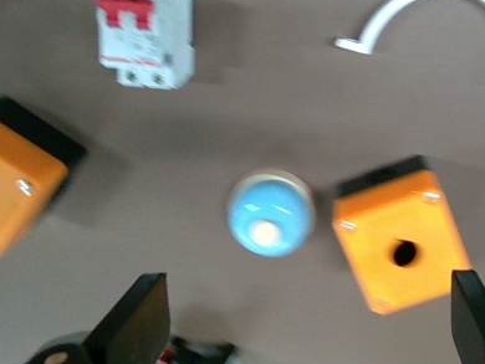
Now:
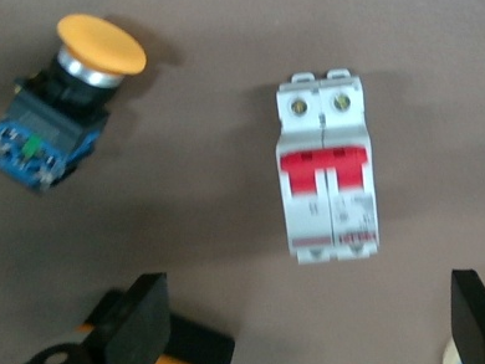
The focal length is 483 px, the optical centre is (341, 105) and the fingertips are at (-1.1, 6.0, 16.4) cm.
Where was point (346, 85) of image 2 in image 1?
out of view
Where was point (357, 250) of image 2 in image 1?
[158, 81]
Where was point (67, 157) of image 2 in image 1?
out of view
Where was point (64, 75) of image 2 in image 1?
out of view
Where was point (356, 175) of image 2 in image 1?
[144, 19]
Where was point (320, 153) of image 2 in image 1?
out of view
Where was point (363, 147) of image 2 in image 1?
[151, 1]
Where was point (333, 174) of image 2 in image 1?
[131, 16]
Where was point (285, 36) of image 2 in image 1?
out of view
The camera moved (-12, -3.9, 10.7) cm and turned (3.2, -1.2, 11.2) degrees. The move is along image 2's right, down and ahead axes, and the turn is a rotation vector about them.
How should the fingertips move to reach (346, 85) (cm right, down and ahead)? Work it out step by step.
In image 1: out of view, so can't triangulate
Depth: about 20.0 cm
Right of the camera = (x - centre x) * depth / focal length = (346 - 341) * 20.0 / 483 = 0.2 cm
Down from the camera = (y - centre y) * depth / focal length = (85 - 105) * 20.0 / 483 = -0.8 cm
From the fingertips = (right, down, depth) - fingertips = (0.2, -0.8, 20.0) - (-1.1, 6.0, 16.4) = (1.3, -6.8, 3.6) cm
Between the fingers? no
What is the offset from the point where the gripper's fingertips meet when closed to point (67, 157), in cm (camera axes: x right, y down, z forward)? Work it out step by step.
In image 1: out of view, so can't triangulate
Depth: about 21.6 cm
Right of the camera: about -12.4 cm
Down from the camera: about 2.4 cm
From the fingertips = (right, down, depth) - fingertips = (-12.4, 2.4, 21.6) - (-1.1, 6.0, 16.4) = (-11.3, -3.6, 5.2) cm
Between the fingers? no
